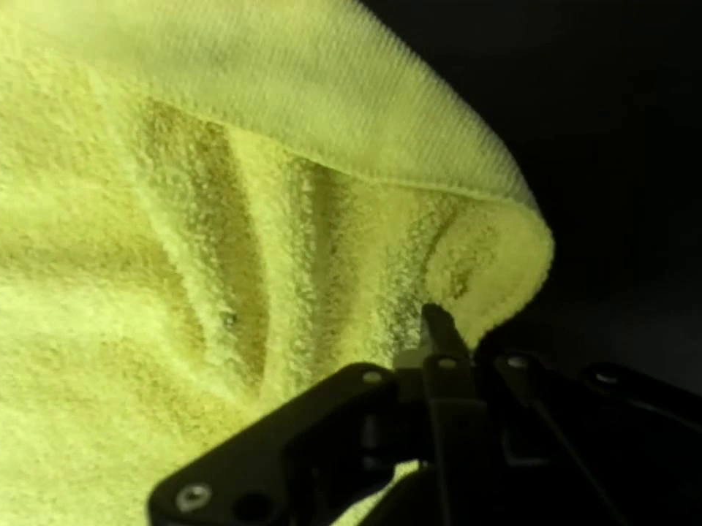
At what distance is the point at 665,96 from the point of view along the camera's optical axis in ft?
0.513

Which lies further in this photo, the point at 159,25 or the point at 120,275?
the point at 120,275

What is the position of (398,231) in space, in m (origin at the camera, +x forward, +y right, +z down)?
(0.165, 0.015, -0.010)

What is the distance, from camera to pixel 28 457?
20.3 centimetres

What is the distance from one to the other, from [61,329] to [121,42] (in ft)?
0.329

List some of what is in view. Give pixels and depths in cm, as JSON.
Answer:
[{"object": "towel", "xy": [67, 256], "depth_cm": 18.3}]

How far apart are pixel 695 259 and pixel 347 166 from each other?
0.364 ft

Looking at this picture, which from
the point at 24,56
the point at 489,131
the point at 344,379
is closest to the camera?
the point at 344,379

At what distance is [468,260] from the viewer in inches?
6.53

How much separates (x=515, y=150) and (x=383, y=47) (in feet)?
0.166

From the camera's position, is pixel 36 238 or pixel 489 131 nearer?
pixel 489 131

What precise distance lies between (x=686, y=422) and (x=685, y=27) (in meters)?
0.114

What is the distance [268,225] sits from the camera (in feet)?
0.545

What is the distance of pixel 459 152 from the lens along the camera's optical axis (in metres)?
0.149

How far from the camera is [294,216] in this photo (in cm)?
16.4

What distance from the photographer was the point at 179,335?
0.177 metres

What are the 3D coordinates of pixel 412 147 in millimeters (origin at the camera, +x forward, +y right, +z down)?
(151, 17, -33)

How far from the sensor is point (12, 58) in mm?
174
